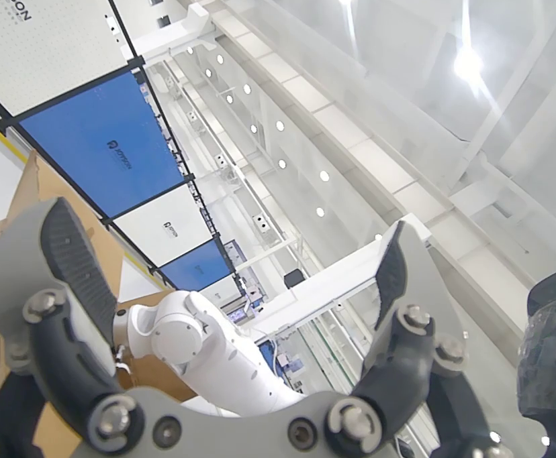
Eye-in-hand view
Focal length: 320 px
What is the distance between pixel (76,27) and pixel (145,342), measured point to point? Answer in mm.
2322

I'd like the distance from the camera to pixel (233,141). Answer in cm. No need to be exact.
755

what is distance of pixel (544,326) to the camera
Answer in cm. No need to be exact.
49

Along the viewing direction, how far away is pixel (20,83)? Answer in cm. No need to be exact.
190

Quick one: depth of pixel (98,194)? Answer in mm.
3036

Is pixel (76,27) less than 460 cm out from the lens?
Yes.

